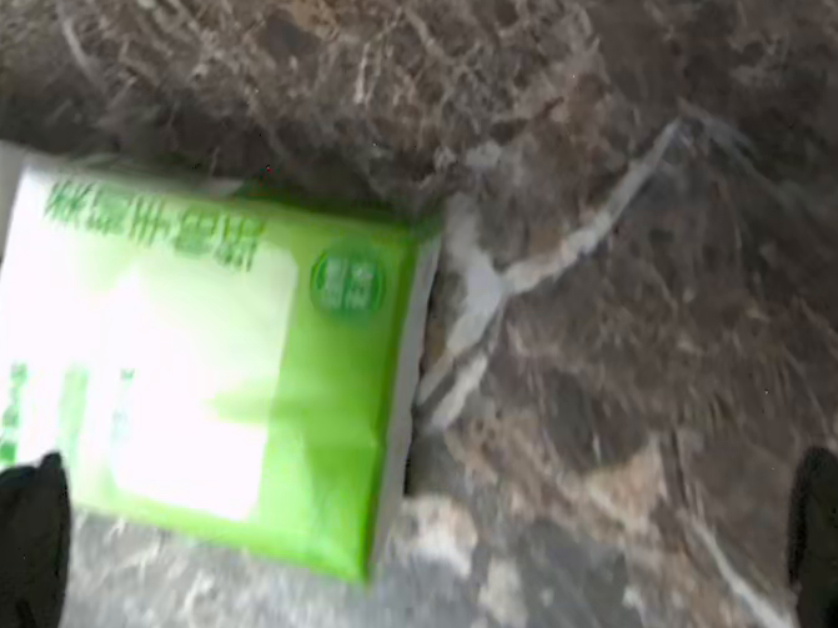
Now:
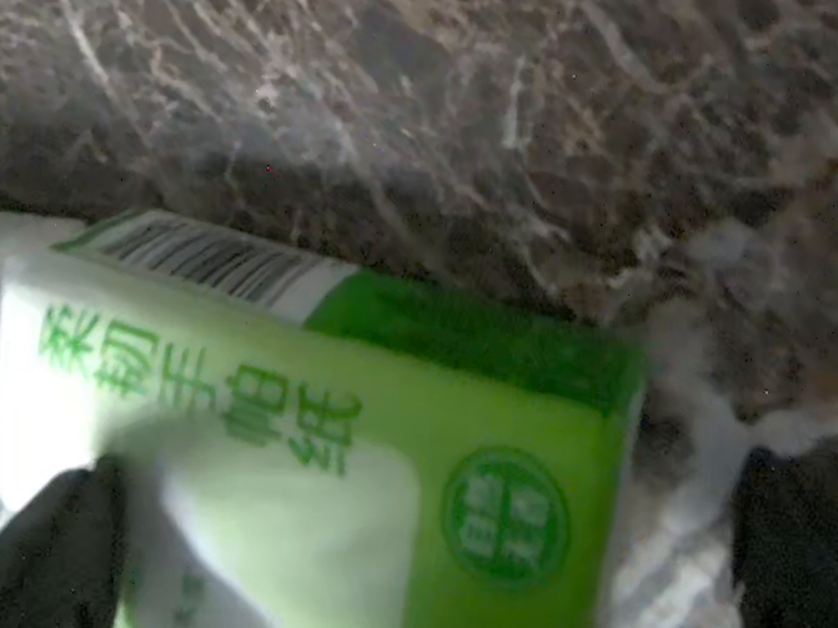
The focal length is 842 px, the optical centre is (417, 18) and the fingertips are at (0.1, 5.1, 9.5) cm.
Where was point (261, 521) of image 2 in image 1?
[193, 307]
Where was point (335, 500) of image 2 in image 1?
[243, 286]
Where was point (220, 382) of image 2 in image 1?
[174, 219]
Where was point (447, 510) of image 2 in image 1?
[313, 281]
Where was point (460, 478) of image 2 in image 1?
[322, 261]
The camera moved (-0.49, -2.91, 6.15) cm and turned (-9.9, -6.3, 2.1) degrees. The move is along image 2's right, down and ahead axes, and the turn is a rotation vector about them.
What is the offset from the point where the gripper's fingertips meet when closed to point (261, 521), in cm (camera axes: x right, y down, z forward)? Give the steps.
In image 1: (193, 307)
Lens distortion: small
Without the rotation = (193, 307) rotated by (9.9, 6.3, -2.1) degrees = (305, 153)
Disparity in y = 153 - 521 = -368 px
Pixels from centre = 153 - 18 = 135 px
Depth = (focal length · move down - pixels from centre · move ahead) / disparity = (842 · (-2.91) - 135 · 6.15) / (-368) = (-2450.22 - 830.25) / (-368) = -3280.47 / (-368) = 8.9 cm
Right of the camera ≈ -1.7 cm
Down from the camera ≈ 5.0 cm
From the fingertips = (right, down, depth) - fingertips = (-1.7, 5.0, 8.9) - (0.1, 5.1, 9.5) = (-1.8, -0.1, -0.6) cm
Is that point where the fingertips would close? yes
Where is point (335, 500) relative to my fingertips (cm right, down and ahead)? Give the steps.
In image 1: (243, 286)
Lens distortion: small
Without the rotation = (243, 286) rotated by (9.9, 6.3, -2.1) degrees = (350, 134)
Disparity in y = 134 - 500 = -366 px
Pixels from centre = 134 - 18 = 116 px
Depth = (focal length · move down - pixels from centre · move ahead) / disparity = (842 · (-2.91) - 116 · 6.15) / (-366) = (-2450.22 - 713.4) / (-366) = -3163.62 / (-366) = 8.6 cm
Right of the camera ≈ -0.8 cm
Down from the camera ≈ 4.6 cm
From the fingertips = (right, down, depth) - fingertips = (-0.8, 4.6, 8.6) - (0.1, 5.1, 9.5) = (-0.9, -0.5, -0.9) cm
Is that point where the fingertips would close? yes
